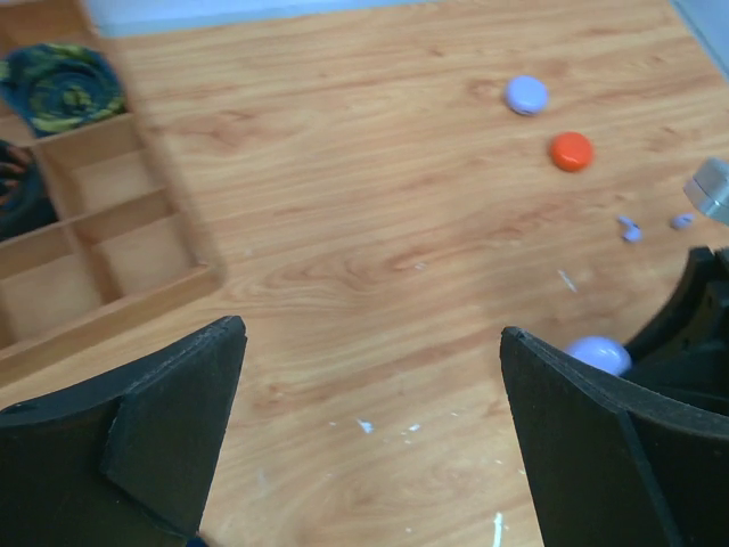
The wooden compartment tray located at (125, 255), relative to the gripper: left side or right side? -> Left
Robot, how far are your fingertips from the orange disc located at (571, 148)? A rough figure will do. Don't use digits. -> Four hundred forty-six millimetres
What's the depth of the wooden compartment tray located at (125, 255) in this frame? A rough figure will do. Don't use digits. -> Three hundred ninety-nine millimetres
